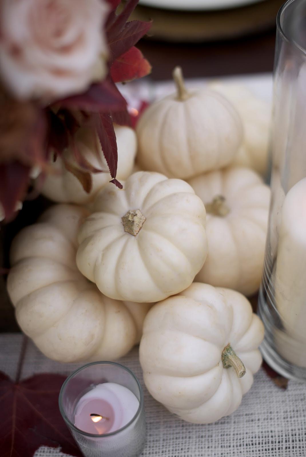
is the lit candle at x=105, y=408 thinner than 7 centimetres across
Yes
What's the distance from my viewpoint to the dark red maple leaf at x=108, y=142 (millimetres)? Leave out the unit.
370
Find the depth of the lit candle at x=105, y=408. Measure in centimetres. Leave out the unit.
40.1
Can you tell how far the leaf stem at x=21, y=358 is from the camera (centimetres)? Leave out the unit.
45.6
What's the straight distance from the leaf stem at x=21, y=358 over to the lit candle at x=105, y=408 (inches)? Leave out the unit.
3.3
